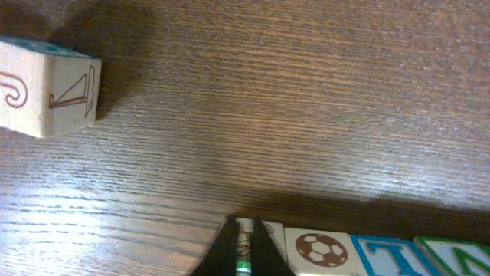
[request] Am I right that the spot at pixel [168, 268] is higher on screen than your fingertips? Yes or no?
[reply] no
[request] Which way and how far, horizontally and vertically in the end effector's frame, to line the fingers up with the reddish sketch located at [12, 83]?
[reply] left: 7.9 centimeters, up: 5.3 centimeters
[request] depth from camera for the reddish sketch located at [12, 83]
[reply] around 8.5 centimeters
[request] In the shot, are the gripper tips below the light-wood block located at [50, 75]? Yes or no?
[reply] yes
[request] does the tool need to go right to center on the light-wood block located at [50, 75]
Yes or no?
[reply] no
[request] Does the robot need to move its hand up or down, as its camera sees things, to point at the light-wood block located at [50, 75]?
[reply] up
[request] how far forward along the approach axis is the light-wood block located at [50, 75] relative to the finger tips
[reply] around 1.4 centimeters
